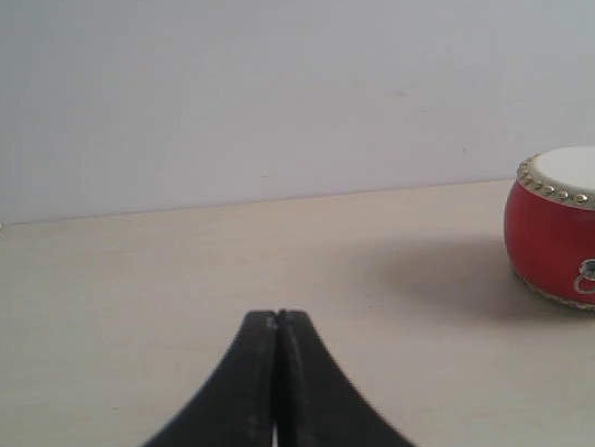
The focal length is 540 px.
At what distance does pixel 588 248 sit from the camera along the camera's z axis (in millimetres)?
409

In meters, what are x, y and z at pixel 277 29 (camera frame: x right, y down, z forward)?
(-0.022, -0.219, 0.605)

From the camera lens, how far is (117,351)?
453 millimetres

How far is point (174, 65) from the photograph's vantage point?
61.8cm

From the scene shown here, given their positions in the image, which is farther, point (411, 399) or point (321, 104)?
point (321, 104)

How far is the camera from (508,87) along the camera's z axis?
2.149 feet

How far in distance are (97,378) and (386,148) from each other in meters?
0.434

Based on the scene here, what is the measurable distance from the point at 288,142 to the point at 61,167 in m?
0.290

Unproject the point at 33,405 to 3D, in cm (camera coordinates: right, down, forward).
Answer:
(-19.8, 13.6, 40.6)

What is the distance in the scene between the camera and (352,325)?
45.1 cm

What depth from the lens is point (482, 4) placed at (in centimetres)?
60.4

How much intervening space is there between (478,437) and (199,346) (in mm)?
220

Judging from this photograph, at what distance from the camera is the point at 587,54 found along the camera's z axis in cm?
63.7

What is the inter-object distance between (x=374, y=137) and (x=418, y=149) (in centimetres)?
5.9

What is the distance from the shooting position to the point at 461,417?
359 mm

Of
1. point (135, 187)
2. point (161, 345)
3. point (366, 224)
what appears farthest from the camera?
point (135, 187)

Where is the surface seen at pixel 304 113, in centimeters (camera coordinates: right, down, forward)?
(0.8, -13.4, 65.9)

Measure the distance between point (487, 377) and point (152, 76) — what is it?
0.472 meters

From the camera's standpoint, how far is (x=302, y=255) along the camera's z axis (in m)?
0.558

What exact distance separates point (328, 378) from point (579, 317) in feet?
1.327

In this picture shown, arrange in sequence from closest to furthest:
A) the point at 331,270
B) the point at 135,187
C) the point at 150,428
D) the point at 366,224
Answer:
1. the point at 150,428
2. the point at 331,270
3. the point at 366,224
4. the point at 135,187

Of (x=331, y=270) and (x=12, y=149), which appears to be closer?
(x=331, y=270)

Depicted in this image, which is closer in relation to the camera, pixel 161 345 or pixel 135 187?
pixel 161 345
